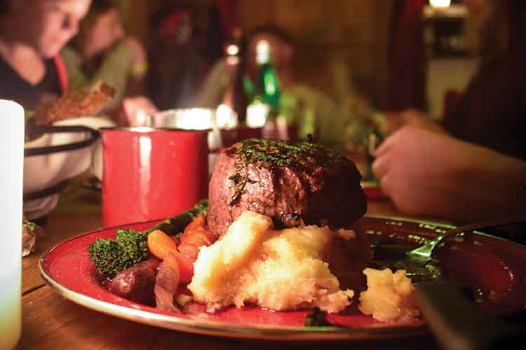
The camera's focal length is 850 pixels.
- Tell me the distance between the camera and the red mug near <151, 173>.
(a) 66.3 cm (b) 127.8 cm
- (a) 66.3 cm
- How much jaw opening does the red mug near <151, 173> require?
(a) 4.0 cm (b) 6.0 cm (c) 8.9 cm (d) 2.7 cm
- (c) 8.9 cm
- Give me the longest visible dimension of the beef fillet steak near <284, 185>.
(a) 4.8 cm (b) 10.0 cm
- (b) 10.0 cm
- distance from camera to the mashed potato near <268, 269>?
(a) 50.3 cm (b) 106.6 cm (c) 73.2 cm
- (a) 50.3 cm
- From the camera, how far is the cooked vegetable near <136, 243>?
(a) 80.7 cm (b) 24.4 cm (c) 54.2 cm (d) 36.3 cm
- (c) 54.2 cm
